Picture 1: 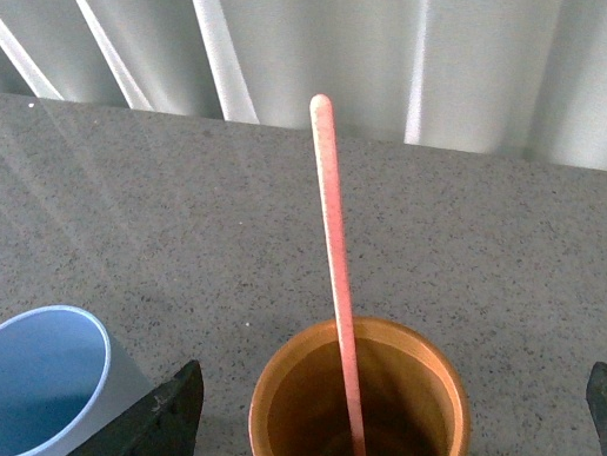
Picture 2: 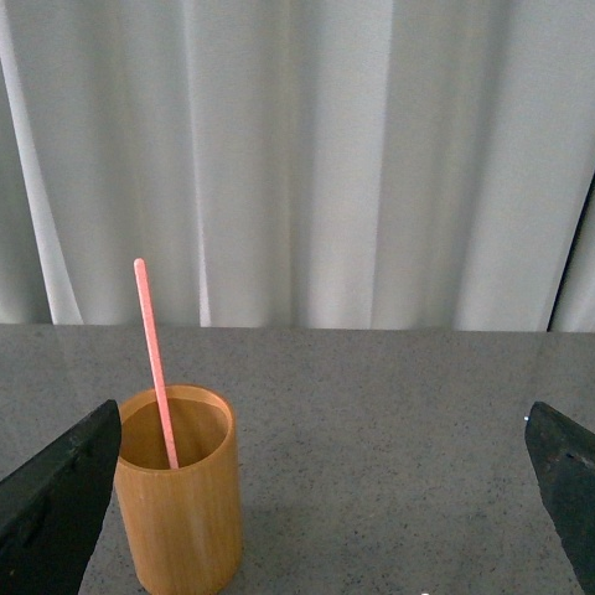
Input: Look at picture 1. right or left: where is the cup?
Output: Right.
